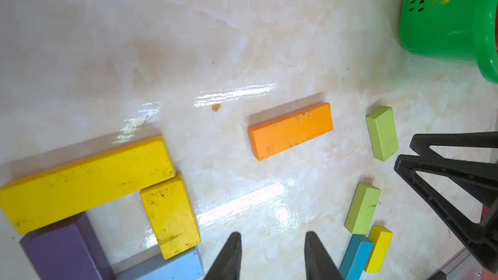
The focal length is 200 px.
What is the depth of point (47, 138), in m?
0.130
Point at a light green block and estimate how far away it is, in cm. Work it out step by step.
Location: (380, 119)
Endpoints: (378, 107), (387, 159)
Size in the image = √((387 - 378)² + (159 - 107)²) = 53 px
Physical size ≈ 6.4 cm
Depth = focal length × physical size / size in the image = 200 × 6.4 / 53 = 24.2 cm
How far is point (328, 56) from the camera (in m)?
0.209
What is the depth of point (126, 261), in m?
0.163
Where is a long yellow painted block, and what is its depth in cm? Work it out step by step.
Location: (37, 200)
Endpoints: (76, 161), (93, 207)
Size in the image = √((93 - 76)² + (207 - 161)²) = 49 px
Physical size ≈ 3.1 cm
Depth = focal length × physical size / size in the image = 200 × 3.1 / 49 = 12.7 cm
